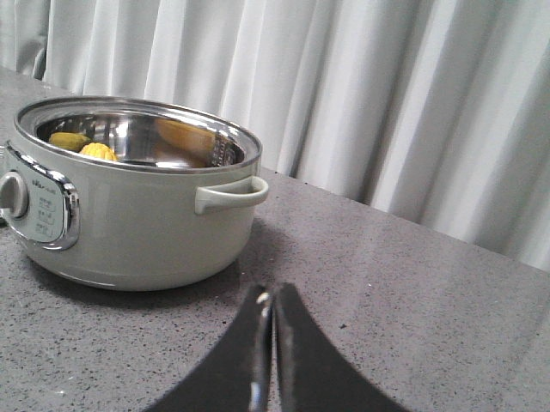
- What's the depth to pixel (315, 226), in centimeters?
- It's 62.5 cm away.
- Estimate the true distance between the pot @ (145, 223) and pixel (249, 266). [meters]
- roughly 0.168 m
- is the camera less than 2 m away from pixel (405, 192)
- yes
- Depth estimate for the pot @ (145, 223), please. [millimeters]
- It's roughly 348 mm from the lens.
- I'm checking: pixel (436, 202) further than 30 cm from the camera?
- yes
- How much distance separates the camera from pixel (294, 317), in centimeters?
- It's 9.1 cm away.
